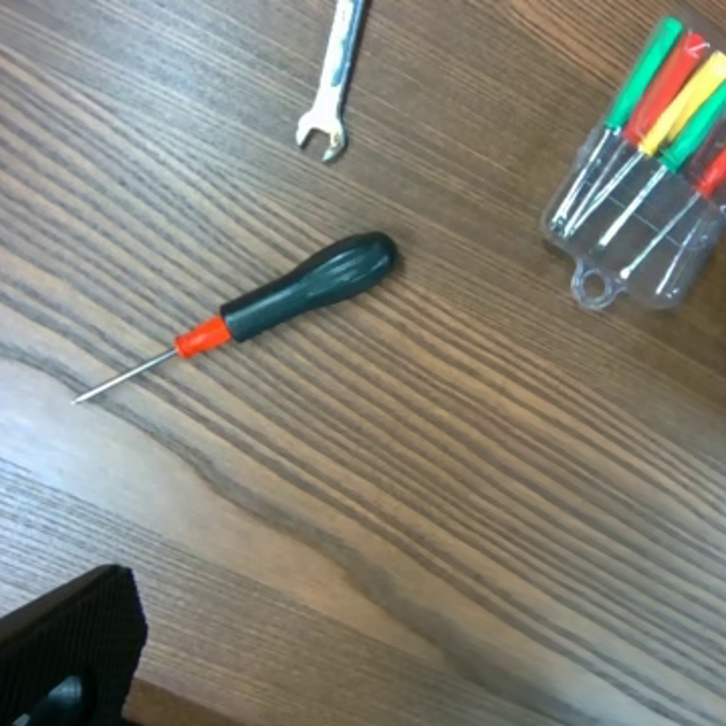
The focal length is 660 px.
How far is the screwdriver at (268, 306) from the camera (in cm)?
27.9
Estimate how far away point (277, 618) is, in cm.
29.7
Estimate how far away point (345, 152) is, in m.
0.28
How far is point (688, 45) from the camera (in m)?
0.28
